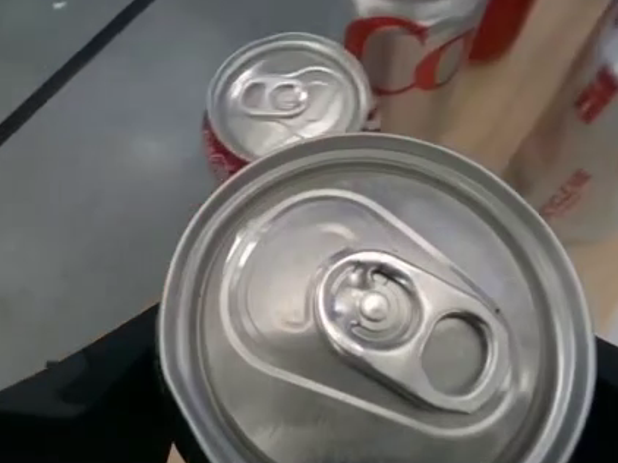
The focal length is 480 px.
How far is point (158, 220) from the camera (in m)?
1.349
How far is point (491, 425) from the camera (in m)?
0.067
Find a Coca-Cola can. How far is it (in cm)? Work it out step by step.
Pixel: (290, 95)
Edges: (204, 123), (361, 65)
Span in the image = √((361 - 204)² + (123 - 65)²) = 167 px
Real span ≈ 5.7 cm
Distance from the camera = focal length · real span / span in the image = 480 · 5.7 / 167 = 16.4 cm
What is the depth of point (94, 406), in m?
0.062
